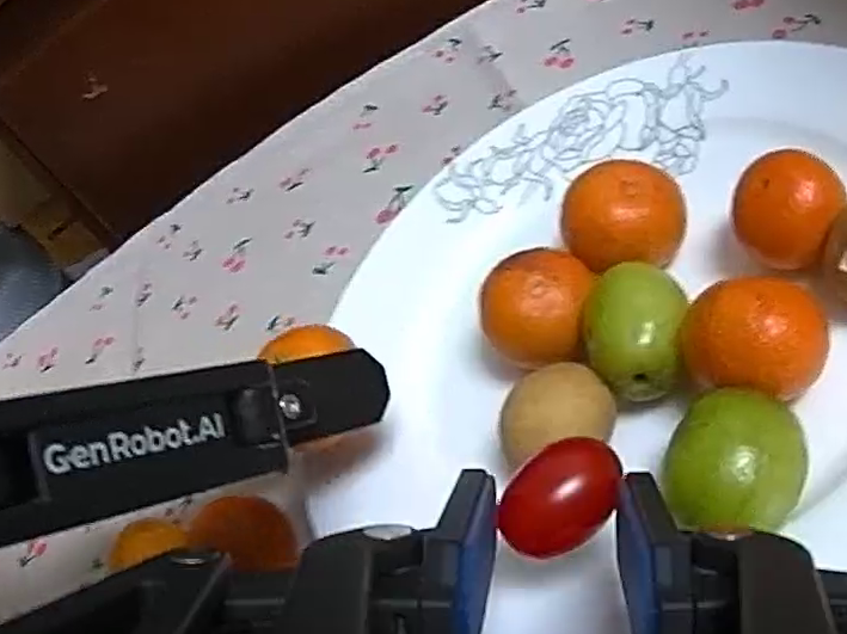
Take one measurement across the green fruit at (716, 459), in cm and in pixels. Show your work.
Actual size ≈ 2.9 cm
Opposite edges: (664, 455), (809, 468)
Size in the image = sqrt((809 - 664)^2 + (468 - 455)^2) = 146 px
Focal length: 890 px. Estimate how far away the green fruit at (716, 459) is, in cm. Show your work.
Depth = focal length * actual size / size in the image = 890 * 2.9 / 146 = 17.7 cm
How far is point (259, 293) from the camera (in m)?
0.33
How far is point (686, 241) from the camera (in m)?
0.25
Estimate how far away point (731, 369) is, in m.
0.18
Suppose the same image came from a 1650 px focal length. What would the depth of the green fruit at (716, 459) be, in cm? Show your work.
Depth = focal length * actual size / size in the image = 1650 * 2.9 / 146 = 32.8 cm
